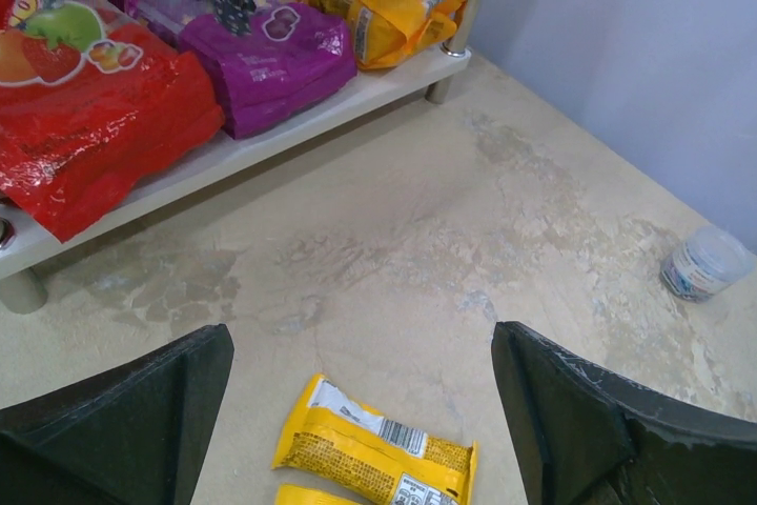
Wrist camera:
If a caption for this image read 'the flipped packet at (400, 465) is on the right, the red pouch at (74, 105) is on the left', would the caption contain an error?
No

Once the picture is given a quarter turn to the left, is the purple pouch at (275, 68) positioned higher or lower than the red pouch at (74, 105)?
Higher

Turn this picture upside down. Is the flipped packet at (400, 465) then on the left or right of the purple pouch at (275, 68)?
Left

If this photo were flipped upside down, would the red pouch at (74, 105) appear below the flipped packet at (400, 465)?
Yes

